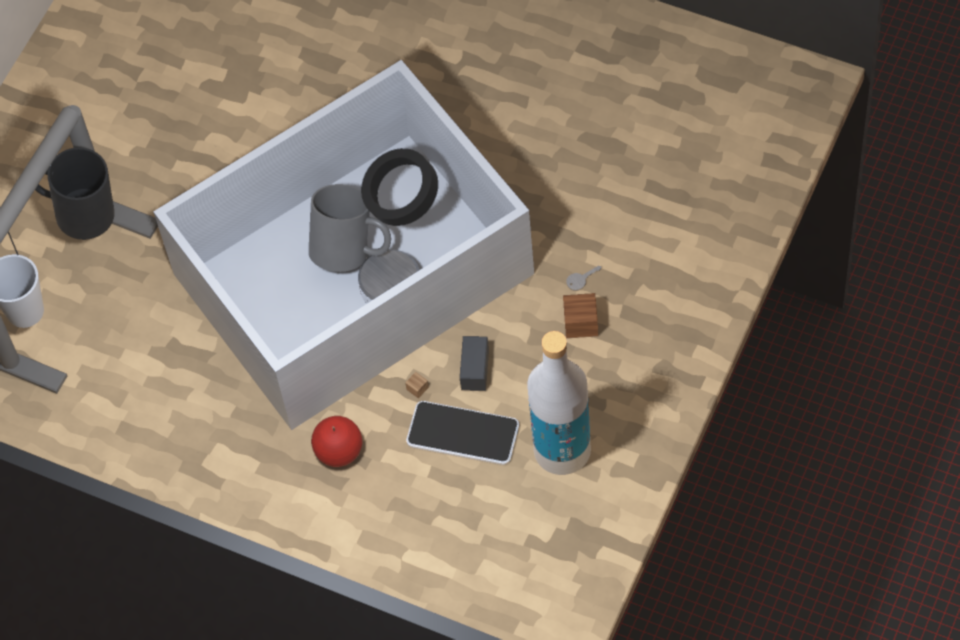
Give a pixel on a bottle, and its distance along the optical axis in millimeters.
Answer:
(559,409), 3385 millimeters

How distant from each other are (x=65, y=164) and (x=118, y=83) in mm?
327

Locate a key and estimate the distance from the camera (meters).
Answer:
[579,279], 3.686 meters

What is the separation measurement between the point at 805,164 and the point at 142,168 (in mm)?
935

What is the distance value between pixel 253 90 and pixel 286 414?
55.1 centimetres

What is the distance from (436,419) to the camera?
359.1cm

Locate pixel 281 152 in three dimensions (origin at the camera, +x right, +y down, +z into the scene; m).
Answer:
(-0.269, -0.227, 3.644)

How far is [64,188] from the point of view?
3.643 metres

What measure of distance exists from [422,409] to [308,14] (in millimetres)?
678

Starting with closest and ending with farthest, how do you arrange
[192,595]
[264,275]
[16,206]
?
[192,595] → [16,206] → [264,275]

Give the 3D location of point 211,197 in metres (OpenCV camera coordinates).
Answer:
(-0.361, -0.165, 3.622)

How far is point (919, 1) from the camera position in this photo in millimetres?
4721

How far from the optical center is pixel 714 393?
3594 millimetres

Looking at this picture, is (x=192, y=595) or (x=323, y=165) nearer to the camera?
(x=192, y=595)

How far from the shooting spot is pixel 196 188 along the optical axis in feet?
11.802

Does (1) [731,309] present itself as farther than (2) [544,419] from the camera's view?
Yes

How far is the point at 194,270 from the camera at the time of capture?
3563 millimetres

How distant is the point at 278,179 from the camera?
145.30 inches

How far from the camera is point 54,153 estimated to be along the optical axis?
3533mm
